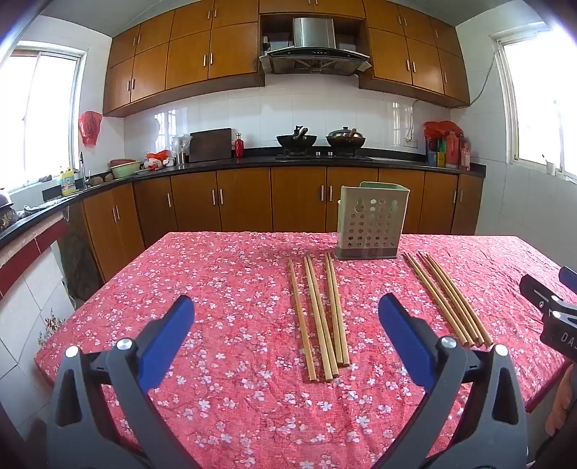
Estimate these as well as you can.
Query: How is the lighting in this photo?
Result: The room is brightly lit, with strong daylight making the windows look washed out.
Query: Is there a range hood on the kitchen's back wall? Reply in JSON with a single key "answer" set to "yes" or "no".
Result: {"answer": "yes"}
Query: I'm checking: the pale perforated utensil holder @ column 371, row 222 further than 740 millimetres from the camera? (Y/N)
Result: N
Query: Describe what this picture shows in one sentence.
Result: A kitchen with brown wooden cabinets and a dark countertop is seen behind a table with a red floral cover, which holds several thin wooden sticks and a pale perforated holder, with dark gripper parts with blue pads in the foreground.
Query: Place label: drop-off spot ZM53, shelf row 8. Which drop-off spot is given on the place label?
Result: The drop-off spot is ZM53.
